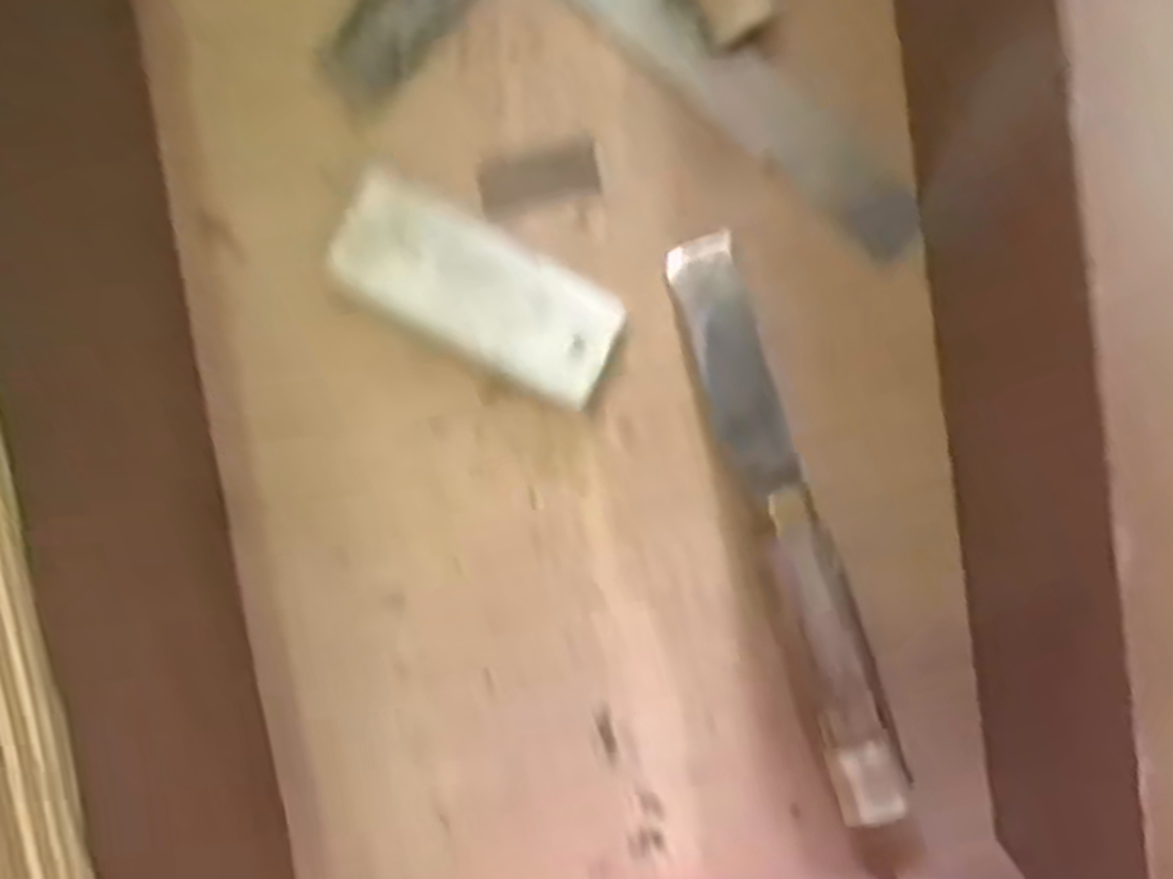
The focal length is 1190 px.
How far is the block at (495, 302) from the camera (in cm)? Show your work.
Endpoints: (342, 216), (607, 360)
Physical size ≈ 10.6 cm
Apparent size = √((607 − 342)² + (360 − 216)²) = 302 px
Depth = focal length × physical size ÷ apparent size = 1190 × 10.6 ÷ 302 = 41.8 cm
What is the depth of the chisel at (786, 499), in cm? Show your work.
Endpoints: (689, 243), (886, 825)
Physical size ≈ 21.7 cm
Apparent size = √((886 − 689)² + (825 − 243)²) = 614 px
Depth = focal length × physical size ÷ apparent size = 1190 × 21.7 ÷ 614 = 42.1 cm
